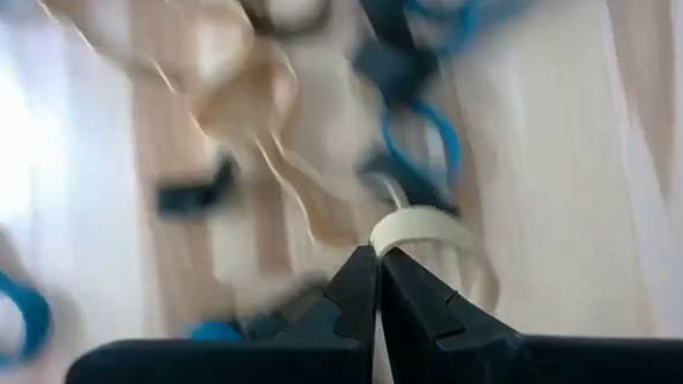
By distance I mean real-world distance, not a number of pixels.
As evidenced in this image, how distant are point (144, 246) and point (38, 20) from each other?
0.158 meters

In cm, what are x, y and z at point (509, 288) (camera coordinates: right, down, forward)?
(8.5, 4.9, 19.0)

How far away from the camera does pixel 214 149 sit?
0.705 feet

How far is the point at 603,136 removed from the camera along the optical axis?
19.1 centimetres

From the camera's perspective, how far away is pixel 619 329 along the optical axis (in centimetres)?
18.2

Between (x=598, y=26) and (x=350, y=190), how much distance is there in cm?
15.4

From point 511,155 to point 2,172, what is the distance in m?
0.295

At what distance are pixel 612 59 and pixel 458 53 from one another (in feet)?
0.255

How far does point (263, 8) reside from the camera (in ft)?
0.720

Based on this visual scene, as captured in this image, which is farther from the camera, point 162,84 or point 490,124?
point 162,84

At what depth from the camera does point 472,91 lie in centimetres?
20.0

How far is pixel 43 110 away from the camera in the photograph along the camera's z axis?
0.230 metres

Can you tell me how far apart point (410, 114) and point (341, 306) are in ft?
0.499

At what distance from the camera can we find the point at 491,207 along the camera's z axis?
194 mm

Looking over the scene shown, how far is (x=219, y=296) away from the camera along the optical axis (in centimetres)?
20.7

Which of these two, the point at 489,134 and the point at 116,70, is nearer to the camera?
the point at 489,134

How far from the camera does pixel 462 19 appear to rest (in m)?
0.201

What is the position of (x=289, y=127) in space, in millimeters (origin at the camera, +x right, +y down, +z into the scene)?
(-28, -36, 211)

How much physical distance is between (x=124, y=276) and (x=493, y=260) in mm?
202

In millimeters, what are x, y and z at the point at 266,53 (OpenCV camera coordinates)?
(-42, -78, 216)

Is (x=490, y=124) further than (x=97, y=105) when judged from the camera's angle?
No
